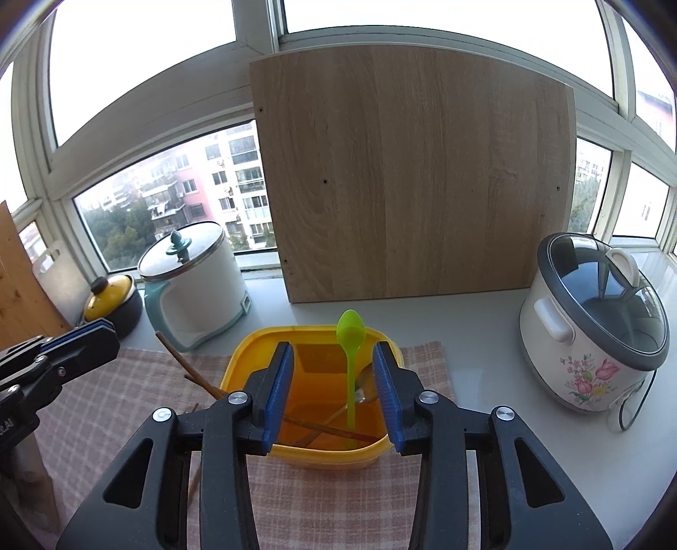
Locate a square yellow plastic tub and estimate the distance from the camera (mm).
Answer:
(237, 360), 210 mm

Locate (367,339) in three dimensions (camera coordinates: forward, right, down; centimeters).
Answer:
(22.2, 2.9, 5.1)

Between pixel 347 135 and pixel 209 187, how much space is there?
32.1 centimetres

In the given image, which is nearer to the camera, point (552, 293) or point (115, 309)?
point (552, 293)

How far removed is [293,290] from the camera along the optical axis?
1.471ft

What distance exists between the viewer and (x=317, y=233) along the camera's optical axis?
0.39 metres

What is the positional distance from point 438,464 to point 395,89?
38.2 centimetres

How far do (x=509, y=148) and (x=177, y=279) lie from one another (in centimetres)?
53.3

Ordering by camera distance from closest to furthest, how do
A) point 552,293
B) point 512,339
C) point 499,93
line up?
1. point 552,293
2. point 499,93
3. point 512,339

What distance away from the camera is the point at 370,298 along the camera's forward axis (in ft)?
1.47

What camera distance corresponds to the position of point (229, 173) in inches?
18.01

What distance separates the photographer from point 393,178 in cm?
34.2

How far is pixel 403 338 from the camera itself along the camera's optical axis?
37.6cm

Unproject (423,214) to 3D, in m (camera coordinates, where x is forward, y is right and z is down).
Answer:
(0.365, 0.134, -0.100)

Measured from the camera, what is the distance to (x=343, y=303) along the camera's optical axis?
0.45 metres

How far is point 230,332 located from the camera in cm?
42.0

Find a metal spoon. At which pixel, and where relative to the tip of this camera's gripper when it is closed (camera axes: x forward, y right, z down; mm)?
(366, 387), offset (93, 29, 60)

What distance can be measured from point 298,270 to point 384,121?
26.9cm

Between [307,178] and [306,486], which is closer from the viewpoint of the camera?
[306,486]
